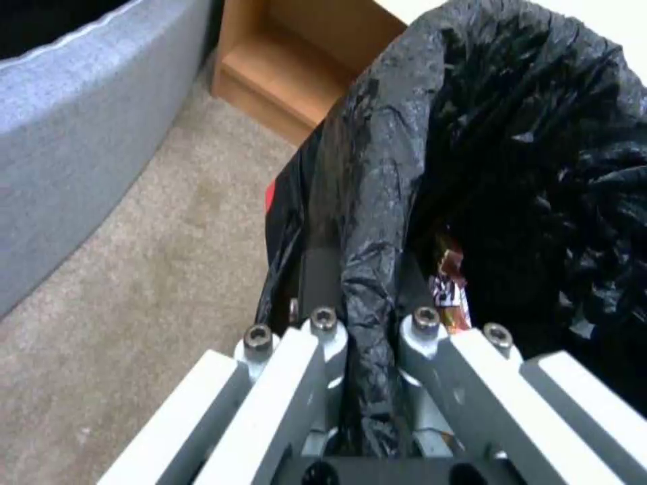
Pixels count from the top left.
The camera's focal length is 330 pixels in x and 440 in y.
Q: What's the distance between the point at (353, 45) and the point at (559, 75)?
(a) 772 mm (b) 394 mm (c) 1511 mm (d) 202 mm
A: a
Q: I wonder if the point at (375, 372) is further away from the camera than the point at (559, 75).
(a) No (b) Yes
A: a
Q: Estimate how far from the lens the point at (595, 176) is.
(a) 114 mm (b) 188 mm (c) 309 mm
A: b
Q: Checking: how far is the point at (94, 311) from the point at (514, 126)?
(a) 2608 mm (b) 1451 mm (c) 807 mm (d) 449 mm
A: d
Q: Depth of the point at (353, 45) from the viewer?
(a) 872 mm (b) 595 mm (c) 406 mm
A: a
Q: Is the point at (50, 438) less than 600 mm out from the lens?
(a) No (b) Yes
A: b
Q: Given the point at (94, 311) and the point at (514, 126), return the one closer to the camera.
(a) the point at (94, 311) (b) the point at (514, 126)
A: b
